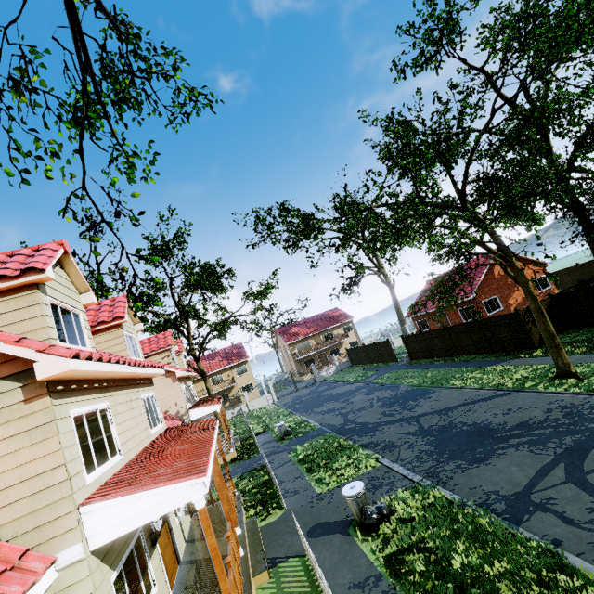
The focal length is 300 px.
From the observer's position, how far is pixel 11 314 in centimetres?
579

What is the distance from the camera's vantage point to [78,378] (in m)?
6.25

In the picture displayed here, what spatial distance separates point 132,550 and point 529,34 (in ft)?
67.7

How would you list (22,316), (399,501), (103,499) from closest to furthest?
(103,499) < (22,316) < (399,501)

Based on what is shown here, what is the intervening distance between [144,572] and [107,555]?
6.34 ft

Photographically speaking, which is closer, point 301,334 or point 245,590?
point 245,590

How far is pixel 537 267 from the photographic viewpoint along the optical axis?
99.1ft

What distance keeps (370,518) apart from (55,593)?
658 centimetres

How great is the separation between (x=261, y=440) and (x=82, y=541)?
1757 cm

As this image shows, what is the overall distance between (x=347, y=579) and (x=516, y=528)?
12.6 feet

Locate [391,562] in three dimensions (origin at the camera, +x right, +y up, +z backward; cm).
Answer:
(210, -591, -661)

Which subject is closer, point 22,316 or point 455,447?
point 22,316

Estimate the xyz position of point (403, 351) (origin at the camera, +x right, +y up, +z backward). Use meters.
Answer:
(12.90, -6.59, -36.06)

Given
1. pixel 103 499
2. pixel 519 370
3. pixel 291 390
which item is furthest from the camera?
pixel 291 390

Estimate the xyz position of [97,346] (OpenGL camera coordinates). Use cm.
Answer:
(-695, -173, -1038)

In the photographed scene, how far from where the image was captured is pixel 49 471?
4.96 metres

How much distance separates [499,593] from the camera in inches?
203

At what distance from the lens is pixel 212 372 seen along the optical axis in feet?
153

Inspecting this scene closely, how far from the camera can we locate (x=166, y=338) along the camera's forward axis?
814 inches

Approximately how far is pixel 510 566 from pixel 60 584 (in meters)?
7.68

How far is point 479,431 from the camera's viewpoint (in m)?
11.0

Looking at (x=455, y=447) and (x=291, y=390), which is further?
(x=291, y=390)

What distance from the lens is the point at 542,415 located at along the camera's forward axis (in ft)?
34.1
